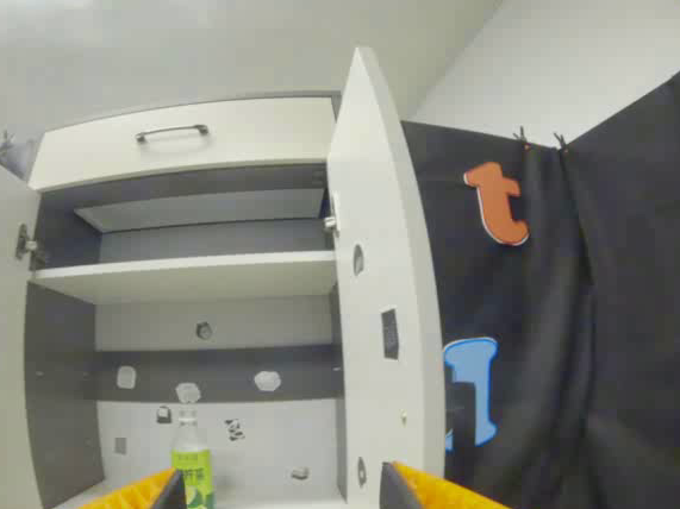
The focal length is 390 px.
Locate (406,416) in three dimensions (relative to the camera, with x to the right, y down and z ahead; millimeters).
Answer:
(54, 133, 257)

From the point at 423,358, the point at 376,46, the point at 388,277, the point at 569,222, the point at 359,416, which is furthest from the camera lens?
the point at 376,46

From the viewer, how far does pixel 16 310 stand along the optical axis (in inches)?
16.37

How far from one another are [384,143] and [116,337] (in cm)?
74.2

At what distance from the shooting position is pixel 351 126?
40.9 centimetres

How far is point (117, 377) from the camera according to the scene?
0.696 metres

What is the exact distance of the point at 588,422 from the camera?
92.3 cm

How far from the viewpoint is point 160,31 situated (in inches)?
58.66

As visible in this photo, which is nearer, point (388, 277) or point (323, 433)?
point (388, 277)

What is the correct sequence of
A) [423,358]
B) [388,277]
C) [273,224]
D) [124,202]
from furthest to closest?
[273,224] > [124,202] > [388,277] > [423,358]

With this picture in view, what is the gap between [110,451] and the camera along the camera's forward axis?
636 mm

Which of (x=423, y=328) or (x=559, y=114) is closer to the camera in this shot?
(x=423, y=328)

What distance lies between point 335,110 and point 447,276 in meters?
0.541

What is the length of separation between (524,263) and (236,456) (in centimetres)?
94.9

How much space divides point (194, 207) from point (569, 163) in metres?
1.221

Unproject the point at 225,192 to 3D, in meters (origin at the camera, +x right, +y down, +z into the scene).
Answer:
(-0.205, -0.135, 0.675)

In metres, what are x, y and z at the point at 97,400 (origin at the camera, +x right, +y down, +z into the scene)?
(-0.533, 0.354, 0.661)

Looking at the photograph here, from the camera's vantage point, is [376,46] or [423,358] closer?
[423,358]

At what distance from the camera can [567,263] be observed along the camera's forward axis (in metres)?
1.050

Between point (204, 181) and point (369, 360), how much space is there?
451 millimetres

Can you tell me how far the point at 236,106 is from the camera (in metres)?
0.622

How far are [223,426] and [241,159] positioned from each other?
0.616 meters

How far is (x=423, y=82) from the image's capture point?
2253 mm
